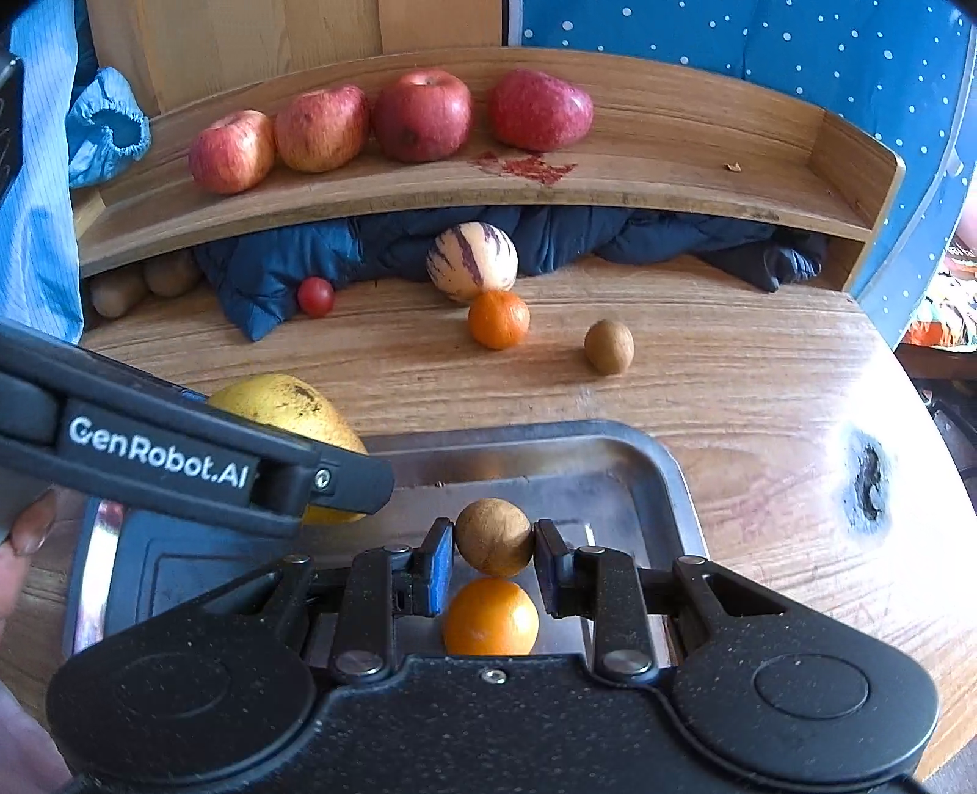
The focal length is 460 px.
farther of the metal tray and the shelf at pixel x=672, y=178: the shelf
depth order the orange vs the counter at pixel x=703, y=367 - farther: the counter
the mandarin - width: 3.3 cm
